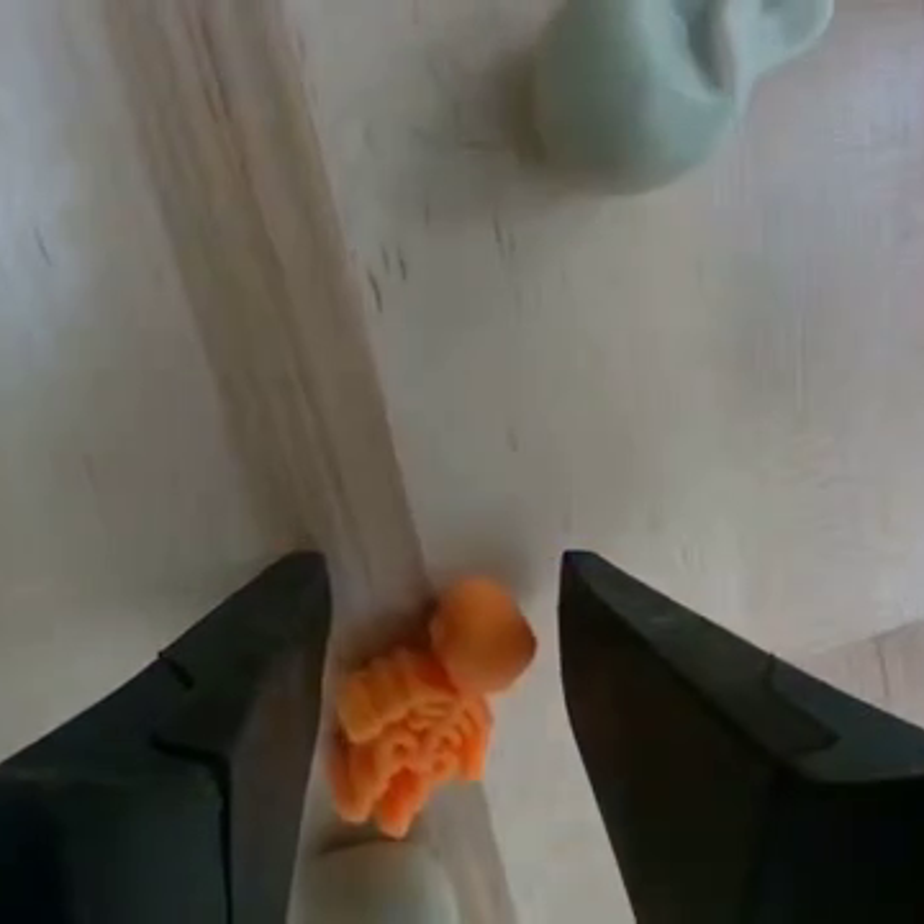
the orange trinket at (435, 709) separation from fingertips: 0.7in
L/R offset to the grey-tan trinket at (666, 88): Right by 0.6in
